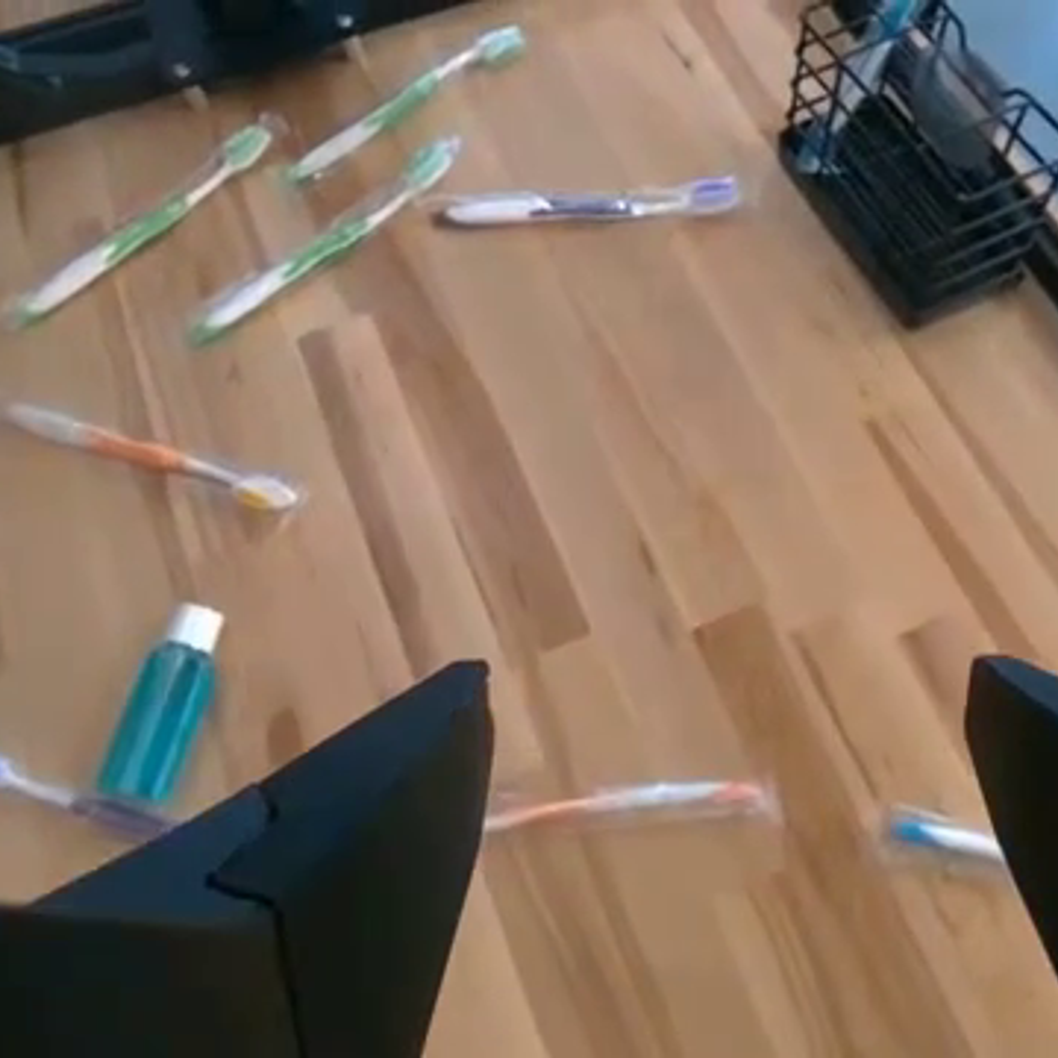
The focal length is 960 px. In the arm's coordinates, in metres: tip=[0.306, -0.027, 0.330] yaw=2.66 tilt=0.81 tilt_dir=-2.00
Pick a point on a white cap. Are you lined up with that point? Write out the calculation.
White cap: pixel (198, 621)
Spot straight below the gripper: (723, 907)
Error right in the image ≈ -0.250 m
Error up in the image ≈ 0.126 m
Image right, in the arm's axes = (cos(yaw), sin(yaw)) = (cos(2.66), sin(2.66)) = (-0.886, 0.463)
Image up, in the arm's axes = (-sin(yaw), cos(yaw)) = (-0.463, -0.886)
Move = error right × image right + error up × image up = -0.250 × (-0.886, 0.463) + 0.126 × (-0.463, -0.886) = (0.163, -0.227) m
Goal = tip + move = (0.306, -0.027) + (0.163, -0.227) = (0.469, -0.254) m
Distance to move = √(0.163² + (-0.227)²) = 0.279 m
Lined up (within 0.02 m)? 0.279 ≥ 0.02, so no
